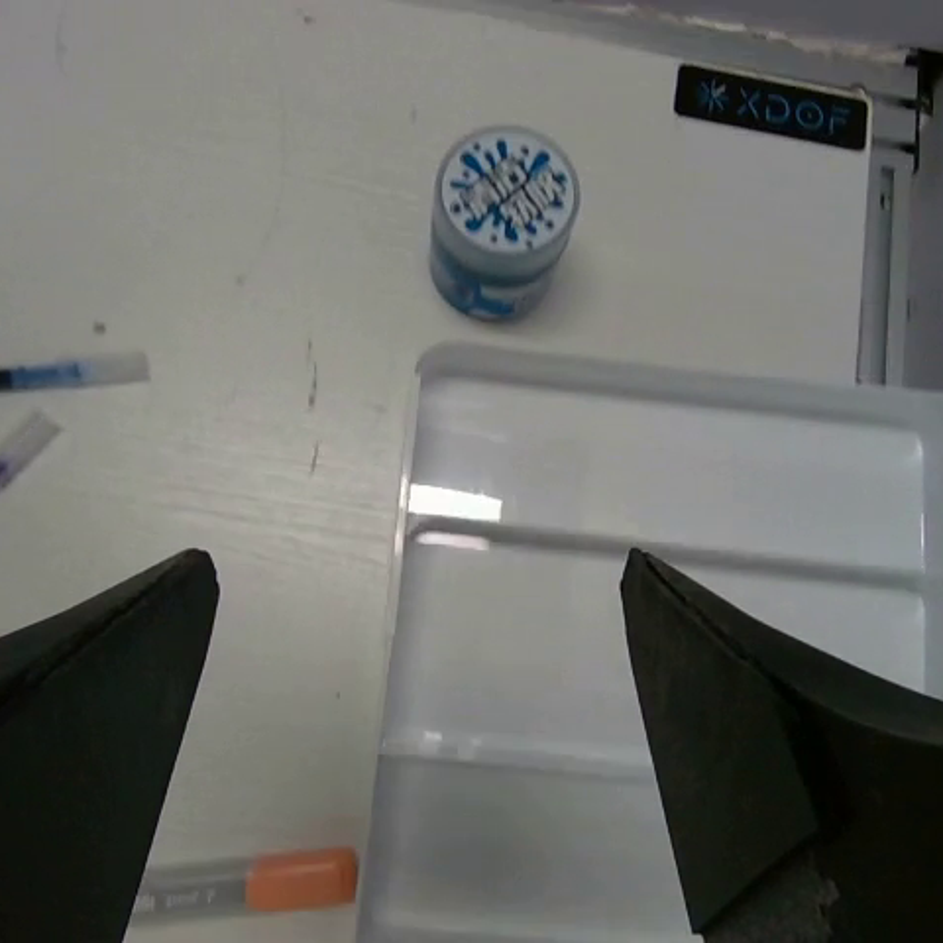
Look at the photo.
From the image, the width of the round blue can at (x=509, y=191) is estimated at 6.0 cm.
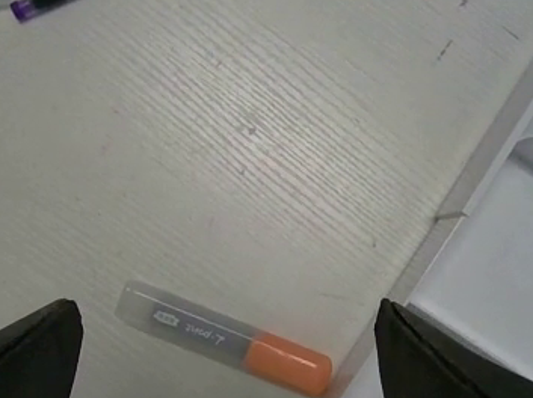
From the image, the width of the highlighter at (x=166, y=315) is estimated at 2.5 cm.
